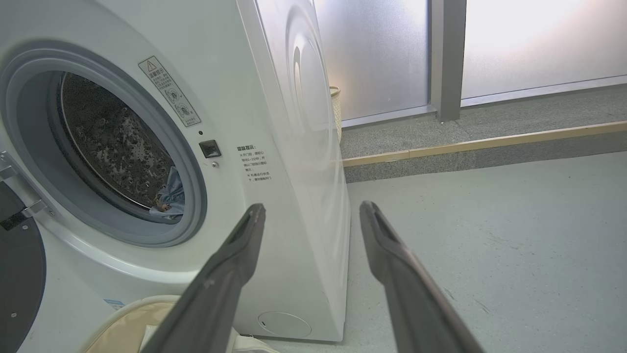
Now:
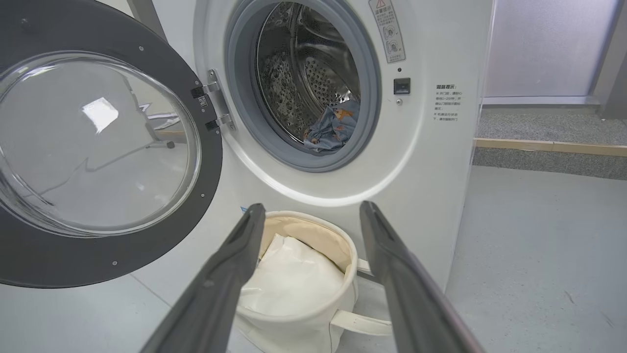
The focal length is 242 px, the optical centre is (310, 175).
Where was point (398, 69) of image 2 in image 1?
[200, 132]
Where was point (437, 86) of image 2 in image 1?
[237, 148]
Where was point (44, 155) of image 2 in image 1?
out of view
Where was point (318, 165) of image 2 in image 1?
[168, 239]
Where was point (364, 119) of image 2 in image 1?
[189, 185]
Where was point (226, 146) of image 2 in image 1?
[50, 238]
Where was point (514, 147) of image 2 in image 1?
[381, 160]
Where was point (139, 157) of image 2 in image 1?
out of view
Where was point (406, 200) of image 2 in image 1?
[261, 259]
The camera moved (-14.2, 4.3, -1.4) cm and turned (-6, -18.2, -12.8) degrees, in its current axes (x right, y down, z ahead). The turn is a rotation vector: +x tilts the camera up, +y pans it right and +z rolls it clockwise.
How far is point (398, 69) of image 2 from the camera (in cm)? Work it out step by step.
Same point in image 1: (200, 132)
Lens distortion: small
Corrected for the turn = (200, 132) rotated by (6, 18.2, 12.8) degrees = (295, 96)
Shift in x = 295 - 398 = -103 px
Pixels from centre = 295 - 310 = -15 px
Depth = (focal length * move right - pixels from centre * move ahead) / shift = (242 * (-14.2) - (-15) * (-1.4)) / (-103) = (-3436.4 - 21) / (-103) = -3457.4 / (-103) = 33.6 cm
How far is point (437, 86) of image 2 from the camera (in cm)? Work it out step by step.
Same point in image 1: (237, 148)
Lens distortion: small
Corrected for the turn = (237, 148) rotated by (6, 18.2, 12.8) degrees = (325, 117)
Shift in x = 325 - 437 = -112 px
Pixels from centre = 325 - 310 = 15 px
Depth = (focal length * move right - pixels from centre * move ahead) / shift = (242 * (-14.2) - 15 * (-1.4)) / (-112) = (-3436.4 - (-21)) / (-112) = -3415.4 / (-112) = 30.5 cm
